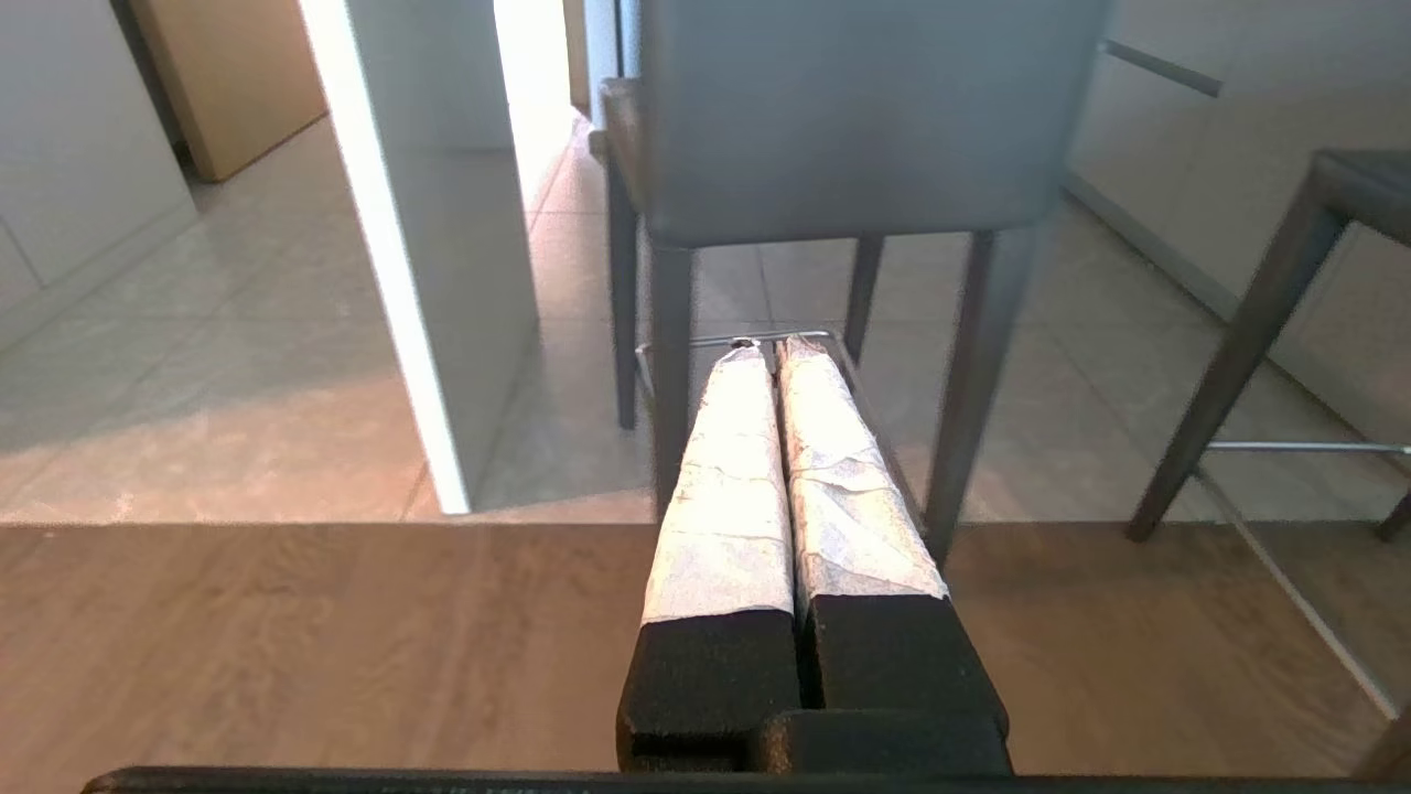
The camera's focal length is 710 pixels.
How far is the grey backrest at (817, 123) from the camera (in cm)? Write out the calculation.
Real size ≈ 35.3 cm
Endpoints: (643, 123), (1074, 123)
Apparent size = 1074 - 643 = 431 px
Distance = focal length · real size / apparent size = 710 · 35.3 / 431 = 58.2 cm
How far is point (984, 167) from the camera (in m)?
0.592
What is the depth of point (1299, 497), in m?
1.107
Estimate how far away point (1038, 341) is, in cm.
147.3
